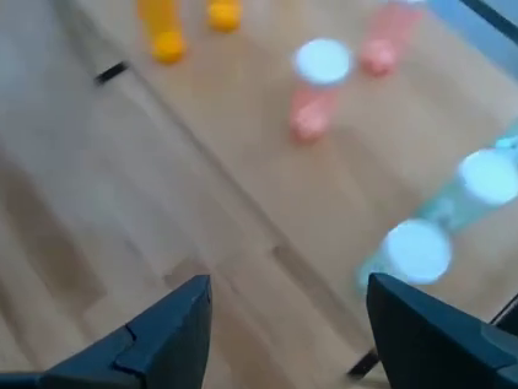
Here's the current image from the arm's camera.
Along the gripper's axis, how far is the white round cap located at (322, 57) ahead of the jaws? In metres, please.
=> Along the gripper's pointing direction, the white round cap located at (322, 57) lies ahead of the fingertips by 0.118 metres.
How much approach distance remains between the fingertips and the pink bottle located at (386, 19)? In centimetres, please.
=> For the fingertips to be even with the pink bottle located at (386, 19), the arm must advance 15.8 centimetres.
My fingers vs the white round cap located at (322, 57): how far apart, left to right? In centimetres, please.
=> To line the gripper up with the white round cap located at (322, 57), it needs to move 2.1 centimetres to the right.
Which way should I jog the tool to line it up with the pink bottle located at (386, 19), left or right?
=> To bring the tool in line with the pink bottle located at (386, 19), nudge it right.
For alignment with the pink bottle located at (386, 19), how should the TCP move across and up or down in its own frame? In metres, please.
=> The in-plane displacement from the gripper axis to the pink bottle located at (386, 19) amounts to 0.062 metres to the right and 0.085 metres up.
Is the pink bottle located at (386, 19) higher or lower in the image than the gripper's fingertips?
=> The pink bottle located at (386, 19) is higher in the image.
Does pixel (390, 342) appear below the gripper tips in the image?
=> Yes.
